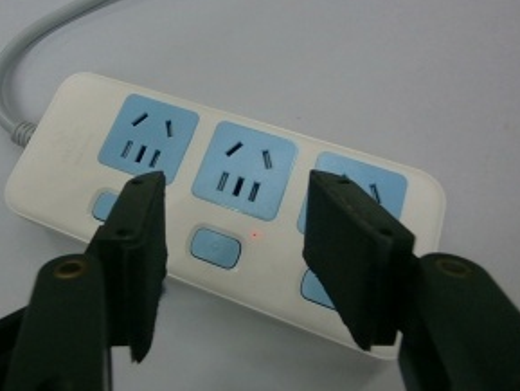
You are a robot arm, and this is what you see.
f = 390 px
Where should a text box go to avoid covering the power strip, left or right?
right
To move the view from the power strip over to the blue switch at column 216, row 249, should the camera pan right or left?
right
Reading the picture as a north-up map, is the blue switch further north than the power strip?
no
